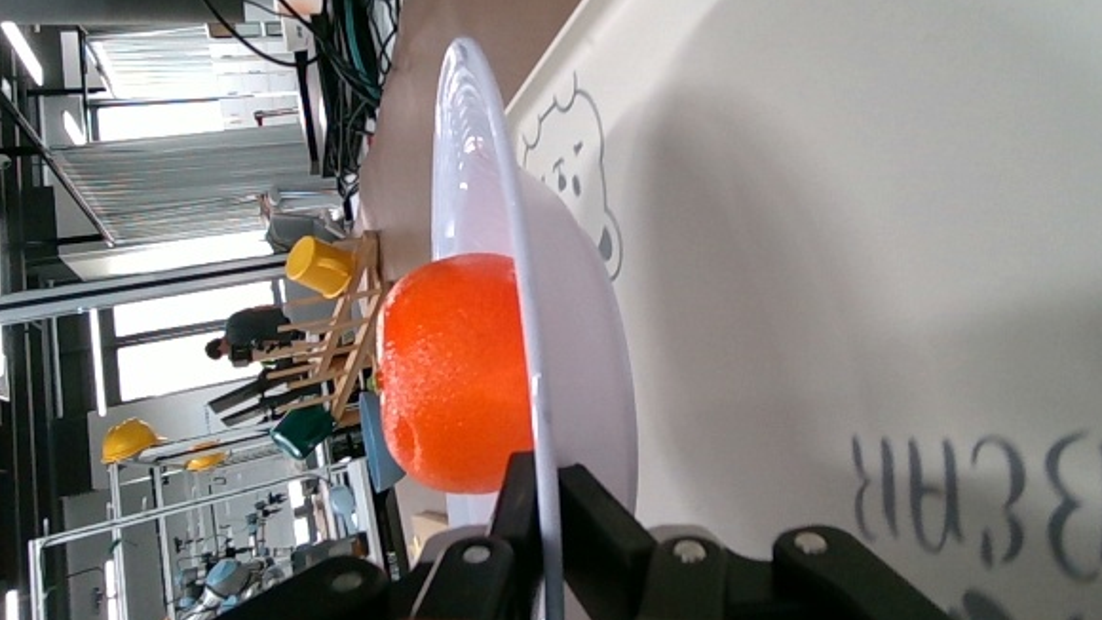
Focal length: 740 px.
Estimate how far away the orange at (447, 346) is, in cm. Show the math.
Actual size ≈ 6.7 cm
Edge pixels: (438, 262), (465, 492)
Size in pixels = √((465 − 438)² + (492 − 262)²) = 232 px
Distance from the camera = focal length × actual size / size in pixels = 740 × 6.7 / 232 = 21.4 cm
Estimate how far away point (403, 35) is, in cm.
71.8
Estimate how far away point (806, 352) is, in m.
0.223
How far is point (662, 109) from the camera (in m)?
0.280
